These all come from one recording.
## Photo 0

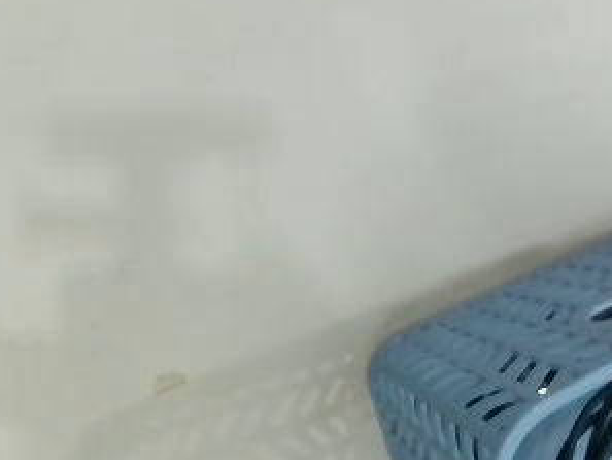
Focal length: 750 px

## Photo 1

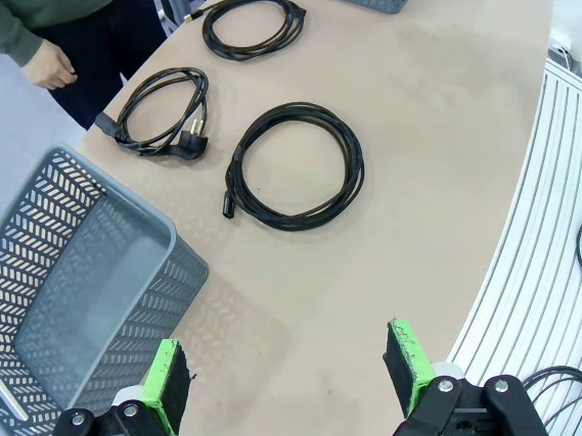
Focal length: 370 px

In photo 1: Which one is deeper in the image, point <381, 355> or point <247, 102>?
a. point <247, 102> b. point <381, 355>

a

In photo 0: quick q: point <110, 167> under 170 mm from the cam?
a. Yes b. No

b

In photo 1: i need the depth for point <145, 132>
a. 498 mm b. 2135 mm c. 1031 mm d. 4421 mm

a

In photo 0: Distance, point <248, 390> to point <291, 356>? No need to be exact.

23 mm

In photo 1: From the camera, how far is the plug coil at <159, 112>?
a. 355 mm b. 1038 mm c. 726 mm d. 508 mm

d

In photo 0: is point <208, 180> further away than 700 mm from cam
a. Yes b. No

b

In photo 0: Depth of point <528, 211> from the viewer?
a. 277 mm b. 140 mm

a

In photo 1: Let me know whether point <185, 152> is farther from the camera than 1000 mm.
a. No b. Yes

a

